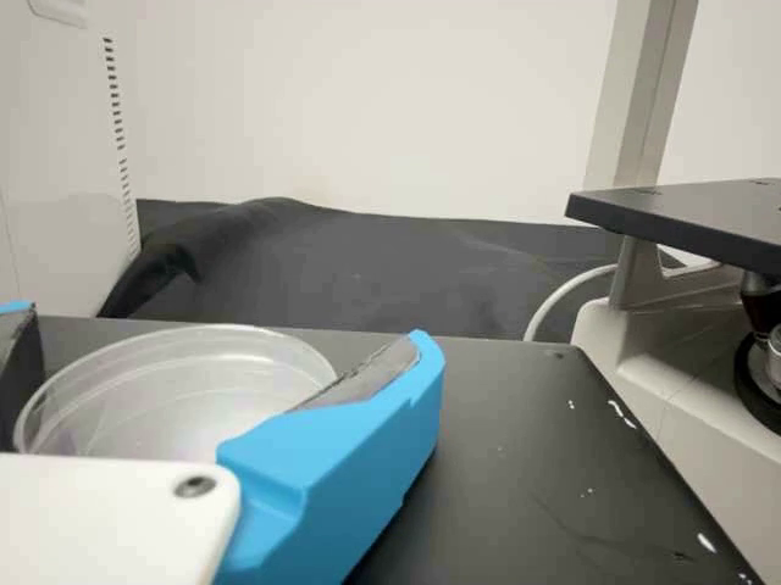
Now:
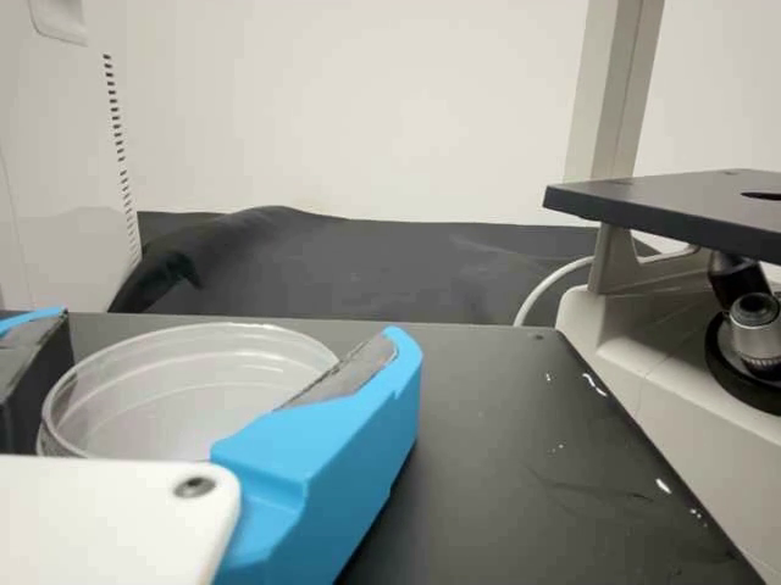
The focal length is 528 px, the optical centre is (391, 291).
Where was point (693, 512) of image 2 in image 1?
[742, 577]
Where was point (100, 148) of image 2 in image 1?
[98, 134]
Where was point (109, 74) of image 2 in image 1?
[109, 59]
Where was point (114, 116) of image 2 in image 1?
[113, 102]
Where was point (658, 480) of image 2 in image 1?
[700, 535]
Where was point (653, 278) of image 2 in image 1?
[678, 293]
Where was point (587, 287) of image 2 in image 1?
[608, 300]
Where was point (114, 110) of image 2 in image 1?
[114, 96]
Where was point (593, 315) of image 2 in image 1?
[614, 330]
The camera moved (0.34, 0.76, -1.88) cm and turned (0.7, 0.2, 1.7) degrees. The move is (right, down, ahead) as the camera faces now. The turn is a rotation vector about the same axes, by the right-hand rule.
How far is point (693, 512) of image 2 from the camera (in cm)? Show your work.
Same point in image 1: (742, 577)
Lens distortion: small
Corrected for the turn = (742, 577) rotated by (-0.7, -0.2, -1.7) degrees = (750, 574)
Parallax in y = 574 - 512 = 62 px
Pixels from centre = 574 - 291 = 283 px
Depth = (focal length * move down - pixels from centre * move ahead) / parallax = (528 * 0.76 - 283 * (-1.88)) / 62 = (401.28 - (-532.04)) / 62 = 933.32 / 62 = 15.1 cm
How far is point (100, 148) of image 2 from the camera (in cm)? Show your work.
Same point in image 1: (98, 134)
Lens distortion: small
Corrected for the turn = (98, 134) rotated by (-0.7, -0.2, -1.7) degrees = (92, 149)
Parallax in x = 92 - 100 = -8 px, too small to triangulate
Estimated depth ~ 55.5 cm
